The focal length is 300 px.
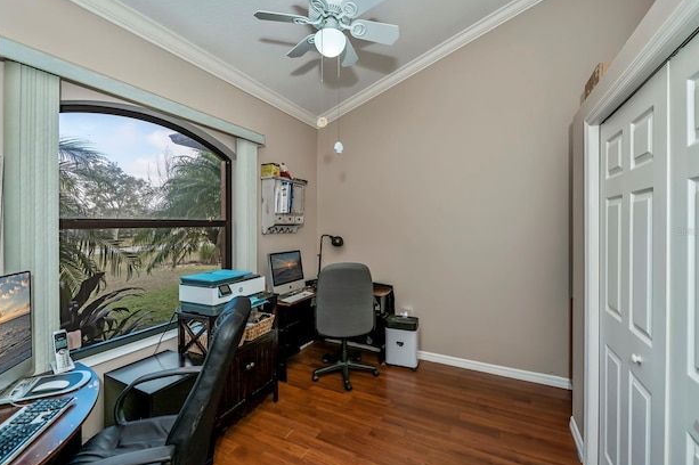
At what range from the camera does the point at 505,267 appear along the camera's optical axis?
9.13 feet

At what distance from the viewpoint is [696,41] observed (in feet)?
2.98

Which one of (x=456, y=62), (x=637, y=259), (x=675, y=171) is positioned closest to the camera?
(x=675, y=171)

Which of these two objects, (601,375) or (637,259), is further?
(601,375)

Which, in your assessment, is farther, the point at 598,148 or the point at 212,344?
the point at 598,148

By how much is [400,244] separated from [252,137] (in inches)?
71.4

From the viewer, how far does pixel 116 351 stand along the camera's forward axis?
1901mm

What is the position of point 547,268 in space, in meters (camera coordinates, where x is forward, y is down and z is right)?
(2.63, 0.31, 1.74)

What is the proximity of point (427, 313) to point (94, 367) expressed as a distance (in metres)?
2.66

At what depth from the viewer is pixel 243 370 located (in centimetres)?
207

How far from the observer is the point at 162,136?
224 centimetres

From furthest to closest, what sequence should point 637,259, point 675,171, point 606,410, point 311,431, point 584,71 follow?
1. point 584,71
2. point 311,431
3. point 606,410
4. point 637,259
5. point 675,171

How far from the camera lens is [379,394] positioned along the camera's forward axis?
2462mm

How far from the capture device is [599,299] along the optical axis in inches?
65.1

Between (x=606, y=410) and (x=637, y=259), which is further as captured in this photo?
(x=606, y=410)

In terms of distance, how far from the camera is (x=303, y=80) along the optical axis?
9.71 feet

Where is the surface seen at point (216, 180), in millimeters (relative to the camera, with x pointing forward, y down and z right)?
(2672, -457, -1175)

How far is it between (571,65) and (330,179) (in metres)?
2.51

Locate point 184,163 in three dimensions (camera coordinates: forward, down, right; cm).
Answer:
(241, -55, -131)

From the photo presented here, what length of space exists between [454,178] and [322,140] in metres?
1.67

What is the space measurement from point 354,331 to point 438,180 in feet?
5.54

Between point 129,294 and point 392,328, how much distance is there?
2.18 meters

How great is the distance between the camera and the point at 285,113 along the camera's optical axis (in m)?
3.22
